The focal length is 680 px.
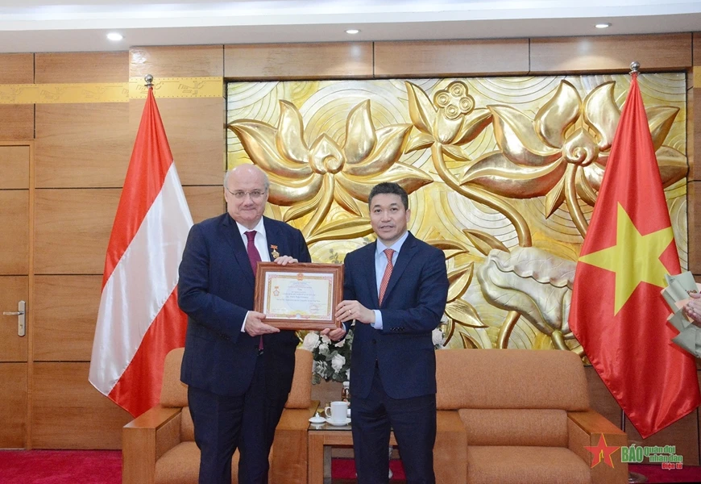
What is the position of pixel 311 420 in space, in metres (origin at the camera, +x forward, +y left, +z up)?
(3.56, 0.20, -0.93)

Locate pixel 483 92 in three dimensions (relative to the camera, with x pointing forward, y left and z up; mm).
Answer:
(4707, -913, 1030)

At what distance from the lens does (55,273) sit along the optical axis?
16.1 feet

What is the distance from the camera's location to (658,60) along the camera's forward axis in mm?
4535

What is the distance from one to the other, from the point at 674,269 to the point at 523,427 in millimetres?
1338

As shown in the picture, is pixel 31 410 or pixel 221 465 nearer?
pixel 221 465

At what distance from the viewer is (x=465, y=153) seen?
4.70 m

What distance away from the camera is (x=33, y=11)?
15.1 ft

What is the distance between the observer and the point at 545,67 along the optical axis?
461cm

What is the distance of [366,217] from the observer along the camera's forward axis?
4.70 meters

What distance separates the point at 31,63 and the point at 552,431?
14.3 feet

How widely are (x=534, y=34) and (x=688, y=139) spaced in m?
1.24

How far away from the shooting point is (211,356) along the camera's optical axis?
8.56 feet

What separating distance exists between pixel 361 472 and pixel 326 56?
2912 millimetres

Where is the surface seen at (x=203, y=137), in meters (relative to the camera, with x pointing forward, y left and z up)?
(4.72, 1.02, 0.72)

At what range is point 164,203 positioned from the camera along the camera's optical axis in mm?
4523

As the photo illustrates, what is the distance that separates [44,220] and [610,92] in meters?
4.06

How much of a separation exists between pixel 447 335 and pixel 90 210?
8.77 feet

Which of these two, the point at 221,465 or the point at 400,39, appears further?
the point at 400,39

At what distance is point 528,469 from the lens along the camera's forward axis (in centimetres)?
334
